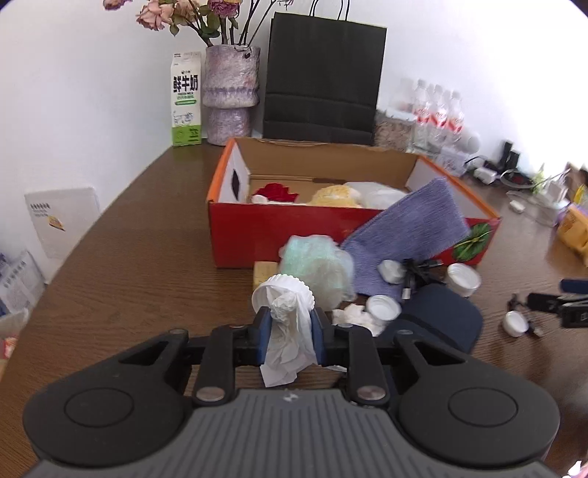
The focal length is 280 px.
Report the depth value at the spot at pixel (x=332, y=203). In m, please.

Roughly 0.272 m.

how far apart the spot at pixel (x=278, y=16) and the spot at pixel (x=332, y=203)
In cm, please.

Around 48.2 cm, point to point.

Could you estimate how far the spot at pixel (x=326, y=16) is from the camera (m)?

It's roughly 0.490 m from the lens.

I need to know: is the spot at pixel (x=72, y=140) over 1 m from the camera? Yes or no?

No

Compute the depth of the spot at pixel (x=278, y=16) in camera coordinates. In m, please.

The spot at pixel (x=278, y=16) sits about 0.435 m away.

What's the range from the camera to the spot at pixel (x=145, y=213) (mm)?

The camera is 334 mm from the spot at pixel (x=145, y=213).

